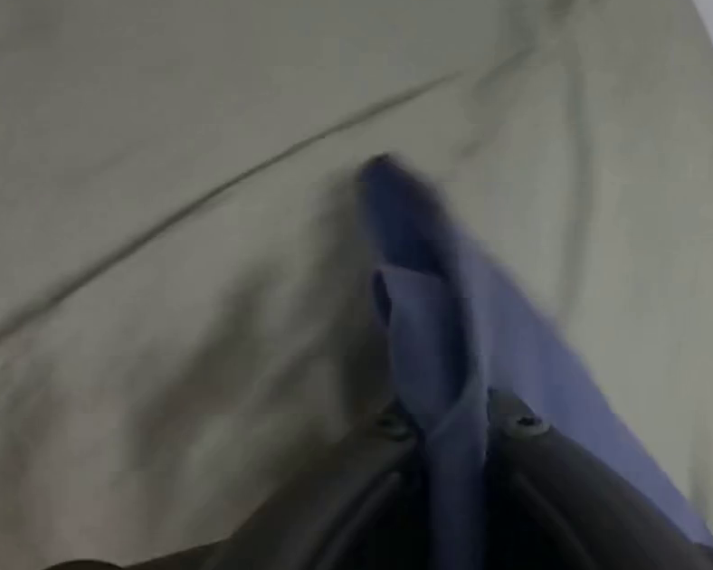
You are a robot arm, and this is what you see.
[request] Which is farther from the spot the photo was taken from, the spot at pixel 193,230 or the spot at pixel 356,265? Reply in plain English.
[reply] Ranking the spot at pixel 193,230 and the spot at pixel 356,265 by depth, the farther comes out as the spot at pixel 356,265.
[request] Estimate the distance from the camera to the spot at pixel 214,87. Reply in plain English.
[reply] Along the camera's viewing axis, the spot at pixel 214,87 is 12.0 centimeters out.
[request] I'd like to know which is nearer the camera: the spot at pixel 130,535 or the spot at pixel 592,178. Reply in plain English.
[reply] When the spot at pixel 130,535 and the spot at pixel 592,178 are compared by distance to the camera, the closer is the spot at pixel 130,535.
[request] The spot at pixel 156,10 and the spot at pixel 620,14: which of them is farther from the lens? Reply in plain English.
[reply] Measured from the camera, the farther of the spot at pixel 156,10 and the spot at pixel 620,14 is the spot at pixel 620,14.
[request] What's the as-the-crow-flies distance from the spot at pixel 193,230 to the spot at pixel 356,265? Reply in plain English.
[reply] Going straight from the spot at pixel 193,230 to the spot at pixel 356,265 covers 4.8 centimeters.
[request] How much is the distance from the spot at pixel 592,178 to the spot at pixel 620,14? Reply in plain English.
[reply] The real-world distance between the spot at pixel 592,178 and the spot at pixel 620,14 is approximately 22.4 centimeters.
